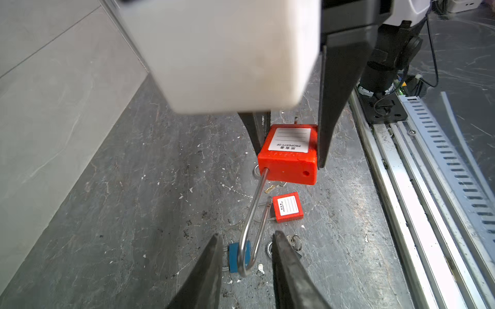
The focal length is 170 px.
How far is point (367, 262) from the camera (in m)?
0.246
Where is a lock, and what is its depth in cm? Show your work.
Position in the image: (287, 156)
Endpoints: (258, 154), (316, 154)
Apparent span = 316 - 258 = 58 px
Actual span ~ 3.9 cm
Distance from the camera = focal length * actual span / apparent span = 170 * 3.9 / 58 = 11.4 cm
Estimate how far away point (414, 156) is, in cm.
31.0
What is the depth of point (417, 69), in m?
0.416
